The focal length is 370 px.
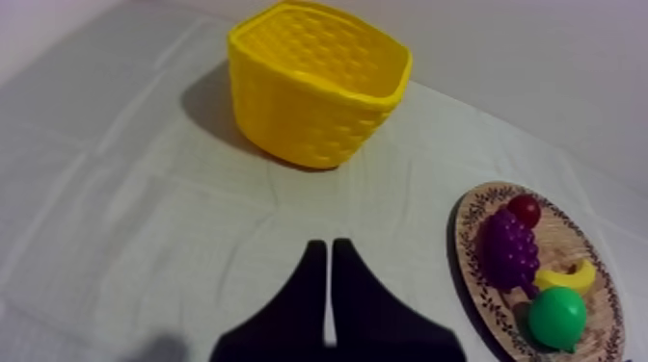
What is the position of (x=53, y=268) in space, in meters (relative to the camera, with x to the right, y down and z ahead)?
(-0.218, 0.068, 0.237)

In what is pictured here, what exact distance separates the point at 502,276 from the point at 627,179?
0.754 meters

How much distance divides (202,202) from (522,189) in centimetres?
46.3

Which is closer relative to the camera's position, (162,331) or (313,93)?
(162,331)

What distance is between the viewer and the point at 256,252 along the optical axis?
0.318 metres

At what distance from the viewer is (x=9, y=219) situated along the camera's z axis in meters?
0.245

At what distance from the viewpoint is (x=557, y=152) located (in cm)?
72.8

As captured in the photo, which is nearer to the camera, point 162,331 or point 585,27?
point 162,331

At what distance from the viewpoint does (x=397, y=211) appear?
16.45 inches

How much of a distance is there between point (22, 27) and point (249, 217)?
41.1cm

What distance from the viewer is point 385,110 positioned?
0.348 metres

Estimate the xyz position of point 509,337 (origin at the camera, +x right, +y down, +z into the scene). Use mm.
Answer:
(189, 157, 322)

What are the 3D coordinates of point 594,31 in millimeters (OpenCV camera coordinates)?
(541, -306, 552)

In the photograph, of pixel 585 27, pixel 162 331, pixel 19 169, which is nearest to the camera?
pixel 162 331

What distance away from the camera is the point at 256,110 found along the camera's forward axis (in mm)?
364

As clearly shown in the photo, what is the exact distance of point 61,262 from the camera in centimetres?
24.3

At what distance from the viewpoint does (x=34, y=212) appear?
260mm

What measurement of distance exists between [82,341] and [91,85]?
0.329 metres

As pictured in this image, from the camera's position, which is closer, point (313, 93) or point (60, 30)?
point (313, 93)

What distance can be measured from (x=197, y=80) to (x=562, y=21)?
2.159ft

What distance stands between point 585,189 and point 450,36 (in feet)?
1.426

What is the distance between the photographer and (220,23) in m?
0.621

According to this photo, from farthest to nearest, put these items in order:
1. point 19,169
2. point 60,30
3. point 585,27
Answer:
point 585,27, point 60,30, point 19,169
